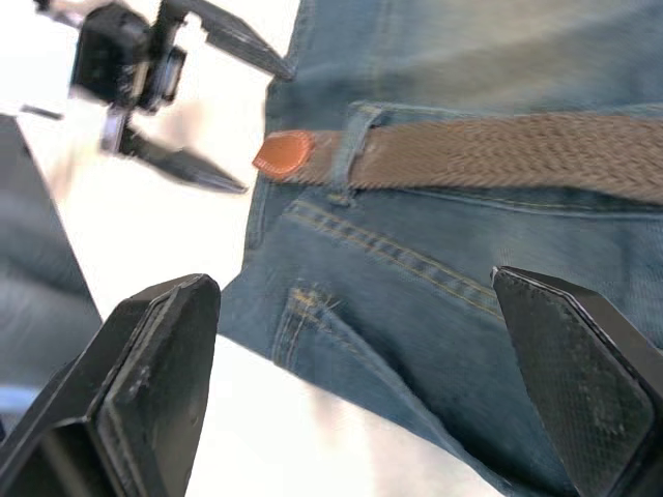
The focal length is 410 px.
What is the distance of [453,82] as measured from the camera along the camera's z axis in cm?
20.1

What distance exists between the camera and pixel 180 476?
0.072m

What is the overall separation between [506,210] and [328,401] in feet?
0.394

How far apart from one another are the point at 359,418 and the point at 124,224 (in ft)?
0.806

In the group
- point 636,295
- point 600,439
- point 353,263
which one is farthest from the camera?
point 353,263

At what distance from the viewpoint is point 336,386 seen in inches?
7.31

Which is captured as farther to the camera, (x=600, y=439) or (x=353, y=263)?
(x=353, y=263)

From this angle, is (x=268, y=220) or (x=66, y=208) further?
(x=66, y=208)

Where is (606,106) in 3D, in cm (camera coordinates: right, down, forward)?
(11.0, -5.6, 16.0)

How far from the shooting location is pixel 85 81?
0.209 m

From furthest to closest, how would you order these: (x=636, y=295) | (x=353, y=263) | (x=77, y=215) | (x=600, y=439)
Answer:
(x=77, y=215) > (x=353, y=263) > (x=636, y=295) > (x=600, y=439)

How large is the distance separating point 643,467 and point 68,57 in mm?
206

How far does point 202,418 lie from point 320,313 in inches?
4.22

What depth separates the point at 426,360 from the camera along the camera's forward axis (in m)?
0.161

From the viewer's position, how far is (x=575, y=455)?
7.1 cm

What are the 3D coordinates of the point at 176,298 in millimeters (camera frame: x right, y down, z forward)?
(-29, 10, 77)

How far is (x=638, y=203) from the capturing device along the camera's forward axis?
13.6 cm

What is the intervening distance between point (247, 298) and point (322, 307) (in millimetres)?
52

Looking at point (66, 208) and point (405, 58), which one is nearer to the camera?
point (405, 58)

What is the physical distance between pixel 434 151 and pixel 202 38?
14.3 cm

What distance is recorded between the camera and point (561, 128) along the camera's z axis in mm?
158

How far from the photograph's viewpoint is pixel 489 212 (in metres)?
0.164

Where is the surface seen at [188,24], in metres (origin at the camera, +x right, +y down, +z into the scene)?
(-0.077, -0.118, 0.215)
